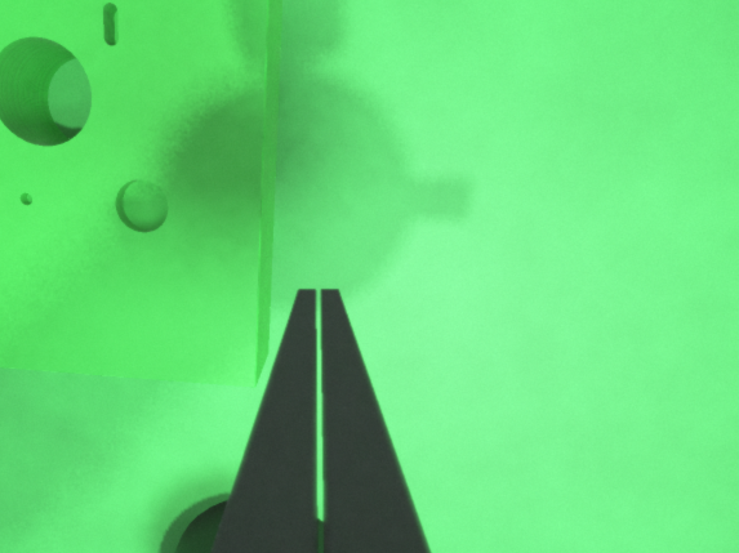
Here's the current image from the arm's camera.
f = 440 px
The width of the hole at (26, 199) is 0.2 inches.
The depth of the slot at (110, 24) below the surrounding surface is 0.3 inches.
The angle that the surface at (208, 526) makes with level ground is 90°.
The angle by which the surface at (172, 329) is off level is 0°.
